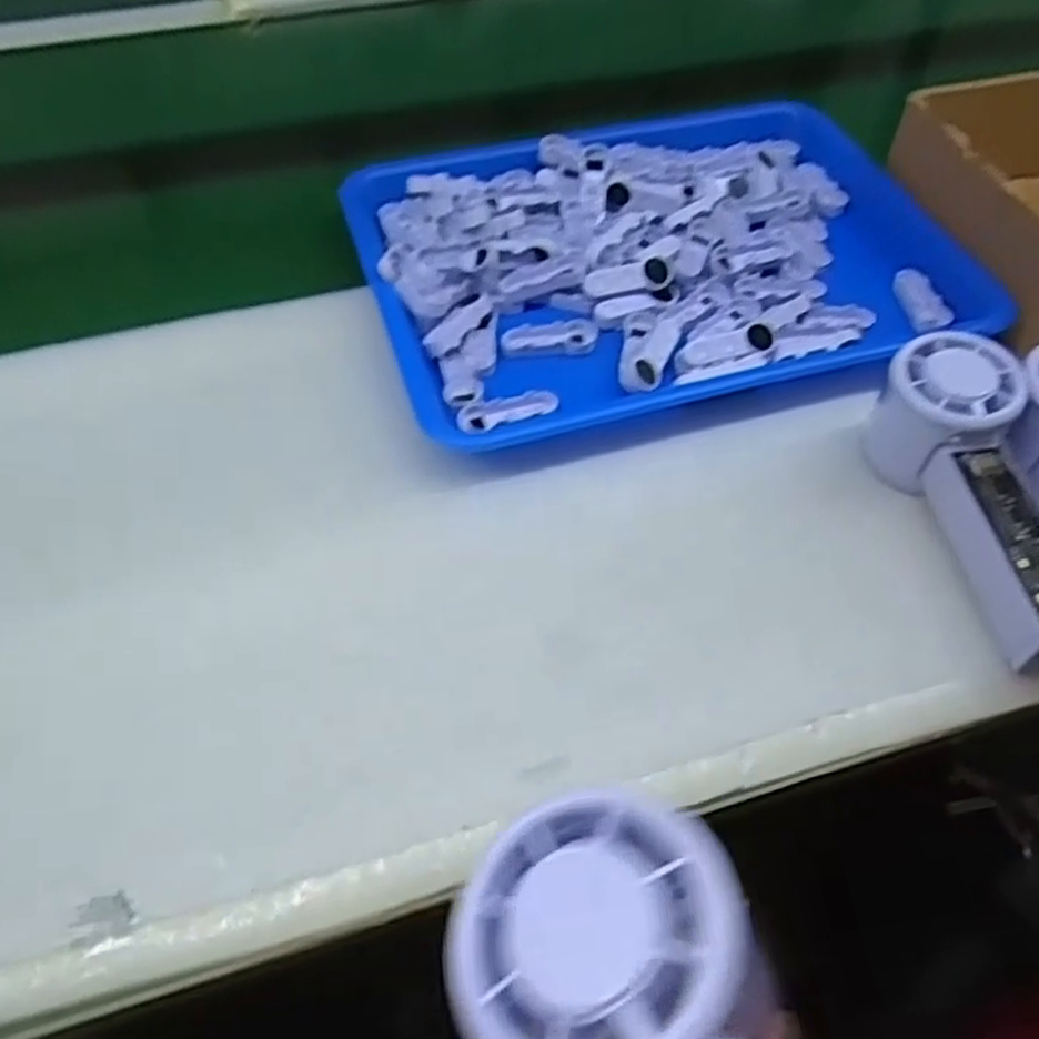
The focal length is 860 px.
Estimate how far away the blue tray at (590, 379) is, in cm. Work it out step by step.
Edge pixels: (405, 392), (980, 264)
Real span ≈ 35.0 cm
Span in the image = sqrt((980 - 405)^2 + (392 - 264)^2) = 589 px
Distance from the camera = focal length * real span / span in the image = 860 * 35.0 / 589 = 51.1 cm
